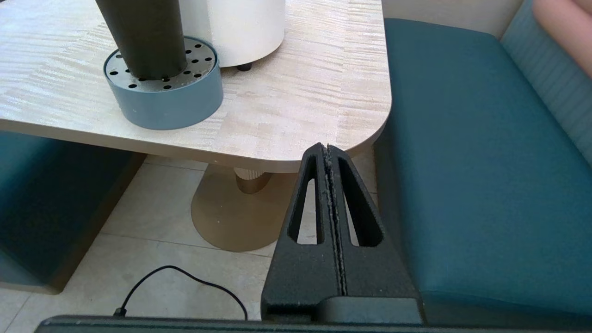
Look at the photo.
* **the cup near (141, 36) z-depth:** 277 mm
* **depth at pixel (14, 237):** 677 mm
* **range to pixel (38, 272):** 769 mm
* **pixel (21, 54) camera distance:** 394 mm
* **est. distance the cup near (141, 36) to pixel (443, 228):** 612 mm
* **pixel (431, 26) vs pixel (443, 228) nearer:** pixel (443, 228)
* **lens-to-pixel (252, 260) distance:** 976 mm
